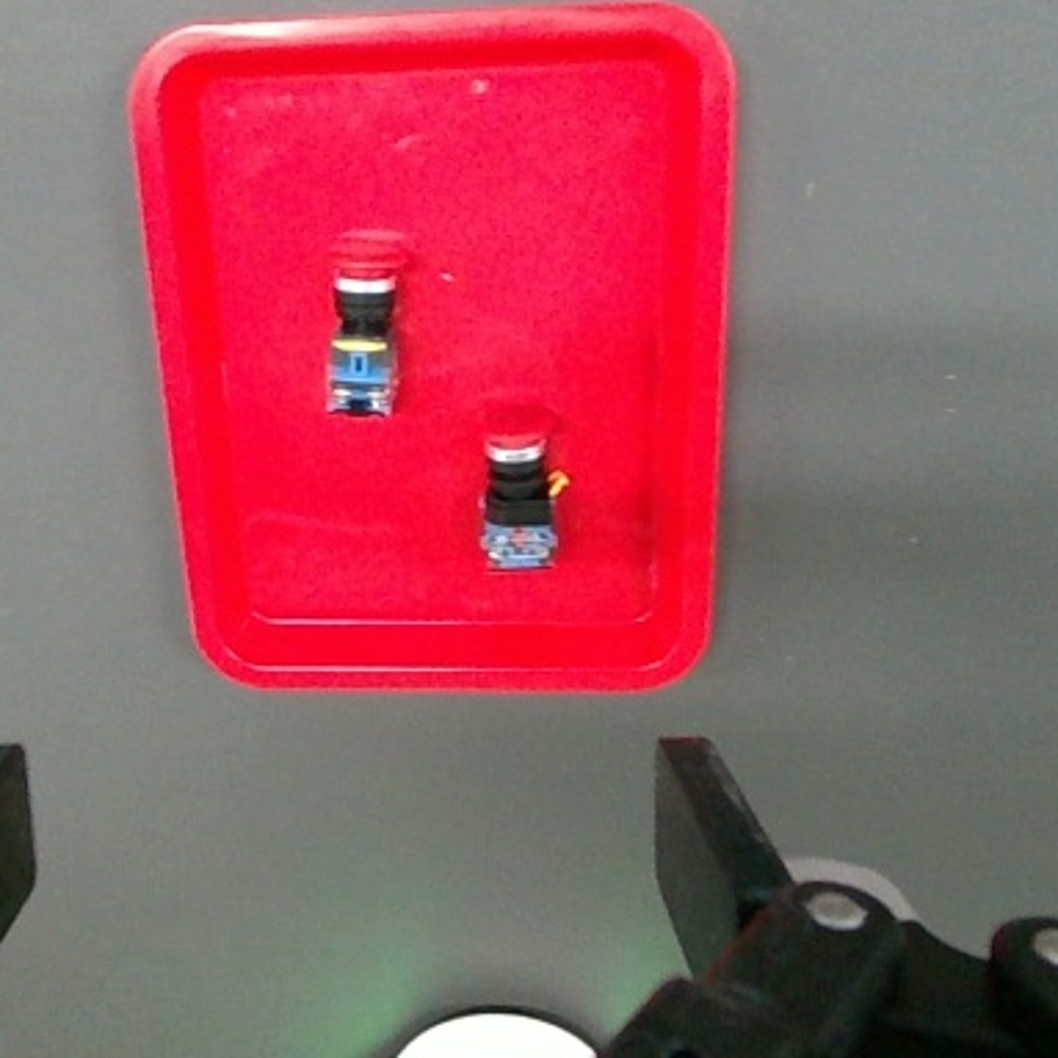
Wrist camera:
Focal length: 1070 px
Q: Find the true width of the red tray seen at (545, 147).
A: 26.5 cm.
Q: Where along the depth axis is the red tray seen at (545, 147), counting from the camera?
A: 49.3 cm.
